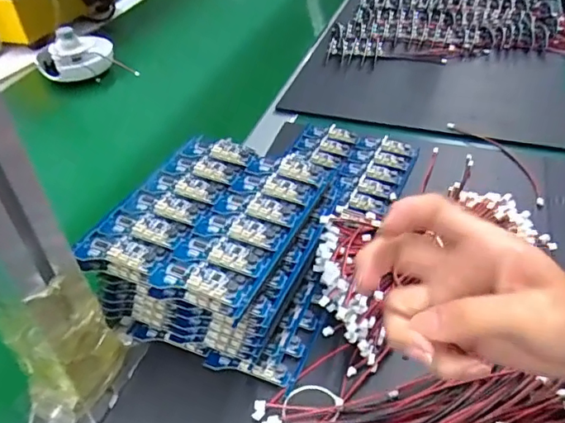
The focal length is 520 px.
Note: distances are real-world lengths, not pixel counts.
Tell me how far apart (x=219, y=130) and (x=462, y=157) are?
4.262ft

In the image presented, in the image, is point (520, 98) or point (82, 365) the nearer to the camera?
point (82, 365)

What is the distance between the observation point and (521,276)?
0.256 meters

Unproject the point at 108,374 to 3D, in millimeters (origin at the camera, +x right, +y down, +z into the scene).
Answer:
(-119, 112, 365)

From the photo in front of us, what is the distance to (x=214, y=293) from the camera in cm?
33.3

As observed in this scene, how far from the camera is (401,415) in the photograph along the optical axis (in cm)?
35.5

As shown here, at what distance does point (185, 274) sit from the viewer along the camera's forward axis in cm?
34.5

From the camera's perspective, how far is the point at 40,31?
84.7 cm

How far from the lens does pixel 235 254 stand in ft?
1.172

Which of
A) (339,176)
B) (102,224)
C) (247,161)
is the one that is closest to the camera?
(102,224)

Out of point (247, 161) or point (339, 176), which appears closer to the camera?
point (247, 161)

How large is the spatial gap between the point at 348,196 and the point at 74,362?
0.999 ft

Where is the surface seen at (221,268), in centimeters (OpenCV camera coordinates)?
(-4.1, 3.8, 35.0)

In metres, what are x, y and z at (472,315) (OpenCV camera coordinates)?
(0.093, 0.051, 0.252)

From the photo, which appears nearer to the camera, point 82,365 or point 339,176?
point 82,365

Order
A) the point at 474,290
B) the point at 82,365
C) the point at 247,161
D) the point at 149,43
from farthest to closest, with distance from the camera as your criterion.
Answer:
the point at 149,43, the point at 247,161, the point at 82,365, the point at 474,290

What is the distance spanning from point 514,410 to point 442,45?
0.597 m

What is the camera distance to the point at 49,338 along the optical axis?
0.305 meters

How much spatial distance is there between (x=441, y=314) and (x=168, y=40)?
135.5 centimetres

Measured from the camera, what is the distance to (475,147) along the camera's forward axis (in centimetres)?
59.1

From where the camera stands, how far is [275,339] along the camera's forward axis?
0.407m

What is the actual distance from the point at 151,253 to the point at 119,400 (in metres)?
0.114

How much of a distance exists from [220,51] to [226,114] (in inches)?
10.98
